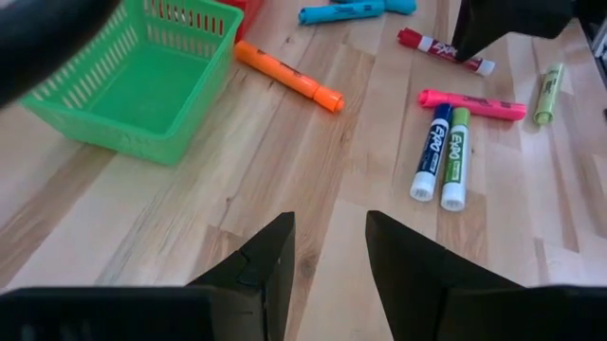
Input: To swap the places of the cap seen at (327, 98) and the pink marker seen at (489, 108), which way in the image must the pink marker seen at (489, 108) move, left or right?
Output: left
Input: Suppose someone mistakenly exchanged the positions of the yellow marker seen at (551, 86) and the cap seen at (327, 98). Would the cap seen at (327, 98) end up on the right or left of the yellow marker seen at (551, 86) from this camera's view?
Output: right
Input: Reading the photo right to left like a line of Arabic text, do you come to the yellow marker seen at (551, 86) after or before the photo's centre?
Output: before
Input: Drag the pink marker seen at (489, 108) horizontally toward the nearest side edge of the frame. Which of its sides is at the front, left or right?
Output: right
